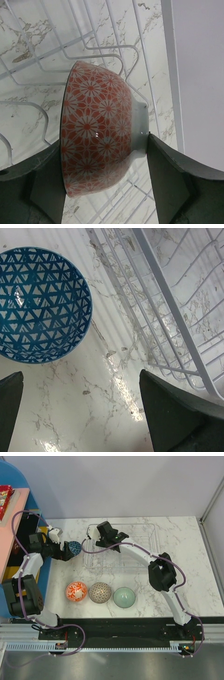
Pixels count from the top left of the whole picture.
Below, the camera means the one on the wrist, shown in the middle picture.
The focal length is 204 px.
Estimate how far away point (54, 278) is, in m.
0.236
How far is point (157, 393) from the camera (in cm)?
11.3
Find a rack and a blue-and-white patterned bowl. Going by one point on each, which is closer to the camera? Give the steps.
Rack: at (173, 304), depth ≈ 17.2 cm
Blue-and-white patterned bowl: at (32, 304), depth ≈ 24.7 cm
Depths: 17.2 < 24.7
Answer: rack
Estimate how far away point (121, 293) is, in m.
0.286
